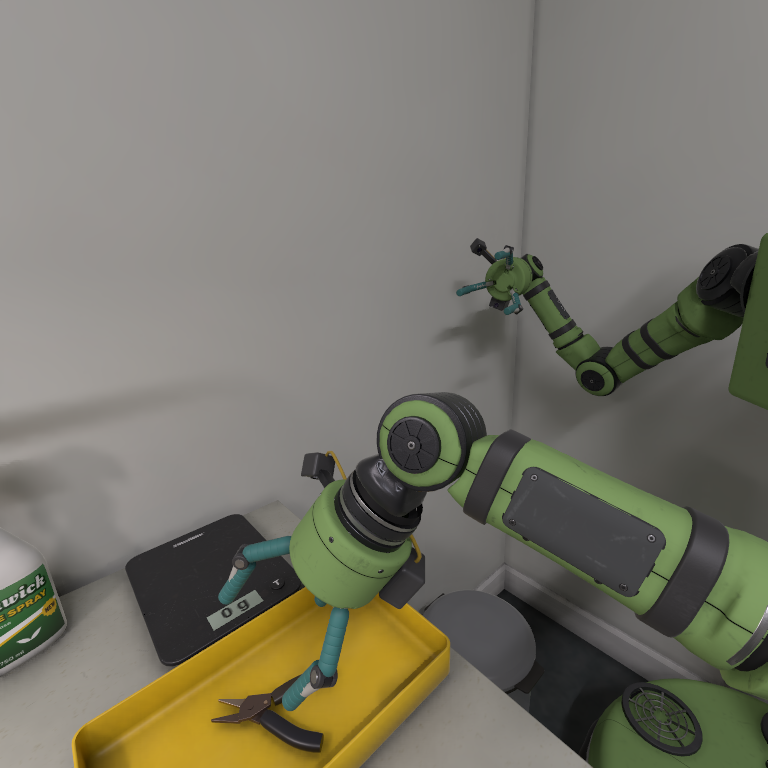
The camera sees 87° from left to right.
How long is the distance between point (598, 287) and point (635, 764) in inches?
38.98

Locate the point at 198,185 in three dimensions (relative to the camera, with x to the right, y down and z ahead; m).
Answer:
(-0.262, -0.280, 0.570)

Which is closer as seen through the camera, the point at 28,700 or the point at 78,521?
the point at 28,700

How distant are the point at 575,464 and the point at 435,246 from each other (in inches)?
29.98

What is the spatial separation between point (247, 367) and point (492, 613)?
75.9cm

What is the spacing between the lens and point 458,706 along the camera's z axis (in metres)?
0.385

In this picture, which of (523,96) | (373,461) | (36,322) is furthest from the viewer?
(523,96)

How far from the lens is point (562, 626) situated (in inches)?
51.49

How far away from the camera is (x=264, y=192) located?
633 millimetres

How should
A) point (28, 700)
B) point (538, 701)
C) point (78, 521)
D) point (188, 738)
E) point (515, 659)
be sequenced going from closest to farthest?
1. point (188, 738)
2. point (28, 700)
3. point (78, 521)
4. point (515, 659)
5. point (538, 701)

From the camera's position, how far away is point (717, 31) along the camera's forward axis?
0.756 meters

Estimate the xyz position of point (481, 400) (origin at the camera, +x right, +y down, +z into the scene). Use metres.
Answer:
(0.279, 0.047, 1.154)

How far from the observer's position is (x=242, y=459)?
0.696 metres

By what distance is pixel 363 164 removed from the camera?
29.24 inches

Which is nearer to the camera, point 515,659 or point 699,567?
point 699,567

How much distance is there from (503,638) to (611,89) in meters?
1.221

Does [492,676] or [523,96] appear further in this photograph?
[523,96]

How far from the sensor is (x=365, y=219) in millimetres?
769

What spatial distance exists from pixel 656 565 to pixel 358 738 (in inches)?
11.09

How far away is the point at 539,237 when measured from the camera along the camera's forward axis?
1.094 m

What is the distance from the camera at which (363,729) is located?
333 mm

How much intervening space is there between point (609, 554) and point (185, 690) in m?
0.426

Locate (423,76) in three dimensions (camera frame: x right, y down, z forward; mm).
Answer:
(78, -606, 795)
